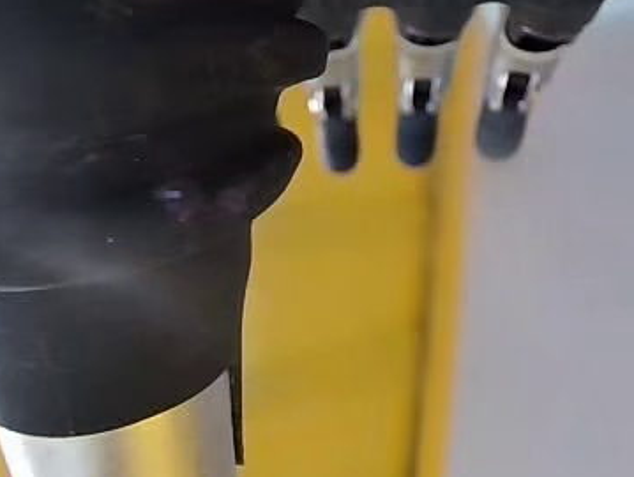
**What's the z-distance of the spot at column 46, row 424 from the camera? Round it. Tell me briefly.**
Measured from the camera, the spot at column 46, row 424 is 7 cm away.

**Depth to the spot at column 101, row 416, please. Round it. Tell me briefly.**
Along the camera's viewing axis, the spot at column 101, row 416 is 7 cm out.

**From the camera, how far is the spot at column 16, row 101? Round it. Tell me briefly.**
Along the camera's viewing axis, the spot at column 16, row 101 is 5 cm out.

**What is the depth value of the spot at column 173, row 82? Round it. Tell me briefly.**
In this image, the depth of the spot at column 173, row 82 is roughly 5 cm.

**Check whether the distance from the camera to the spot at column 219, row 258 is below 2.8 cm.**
no

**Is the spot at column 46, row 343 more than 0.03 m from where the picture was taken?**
yes

